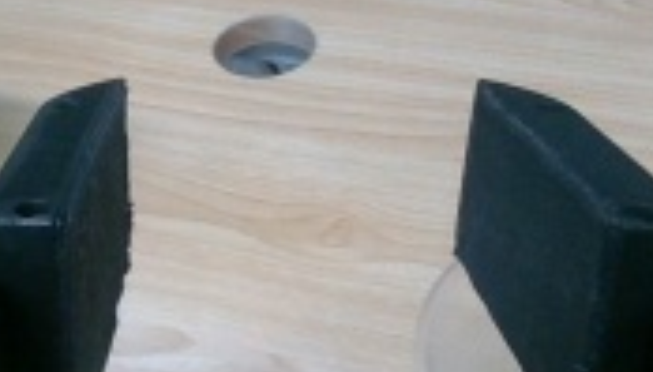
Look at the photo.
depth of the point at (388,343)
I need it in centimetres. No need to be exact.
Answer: Its depth is about 28 centimetres.
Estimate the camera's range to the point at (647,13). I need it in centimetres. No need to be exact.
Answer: Depth: 39 centimetres.
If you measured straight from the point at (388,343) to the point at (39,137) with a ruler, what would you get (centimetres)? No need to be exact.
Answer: That's roughly 21 centimetres.
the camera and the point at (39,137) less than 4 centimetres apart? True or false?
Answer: False
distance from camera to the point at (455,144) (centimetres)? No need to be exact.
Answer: It's 34 centimetres away.
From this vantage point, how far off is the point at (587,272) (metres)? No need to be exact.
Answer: The camera is 0.08 metres from the point at (587,272).
